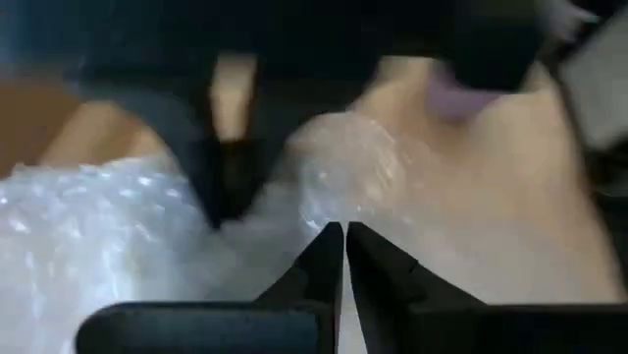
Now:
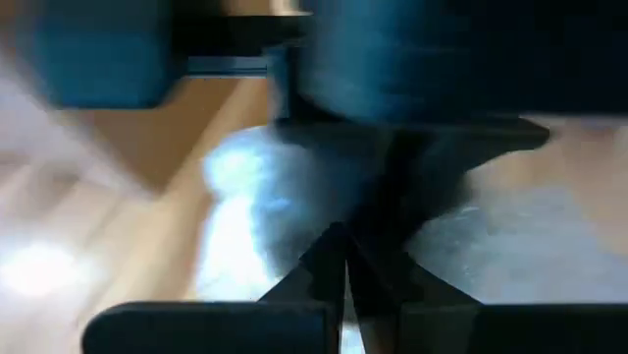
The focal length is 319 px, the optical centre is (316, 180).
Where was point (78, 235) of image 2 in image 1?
out of view
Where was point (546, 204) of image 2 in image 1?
[407, 185]
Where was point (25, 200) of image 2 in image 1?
out of view
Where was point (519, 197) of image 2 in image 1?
[386, 180]
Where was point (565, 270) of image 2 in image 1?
[418, 243]
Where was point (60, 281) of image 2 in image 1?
out of view
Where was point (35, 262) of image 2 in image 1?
out of view
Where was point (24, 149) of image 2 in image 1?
out of view
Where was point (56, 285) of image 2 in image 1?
out of view
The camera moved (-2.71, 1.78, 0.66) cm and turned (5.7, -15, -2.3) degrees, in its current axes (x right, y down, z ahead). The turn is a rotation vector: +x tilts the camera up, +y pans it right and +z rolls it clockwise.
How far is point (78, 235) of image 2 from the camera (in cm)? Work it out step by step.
Match in image 1: out of view, so can't triangulate
Depth ~ 24.6 cm
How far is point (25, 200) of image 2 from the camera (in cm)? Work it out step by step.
Match in image 1: out of view, so can't triangulate
Depth ~ 26.6 cm
